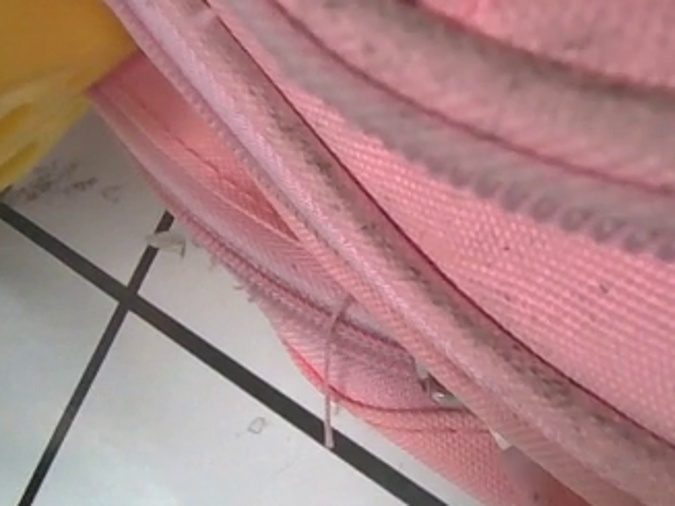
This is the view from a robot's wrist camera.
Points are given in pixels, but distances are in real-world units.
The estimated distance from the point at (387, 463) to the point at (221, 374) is 4 cm.
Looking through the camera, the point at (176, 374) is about 18 cm away.
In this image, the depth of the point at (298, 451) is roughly 16 cm.
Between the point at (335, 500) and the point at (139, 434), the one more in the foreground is the point at (335, 500).
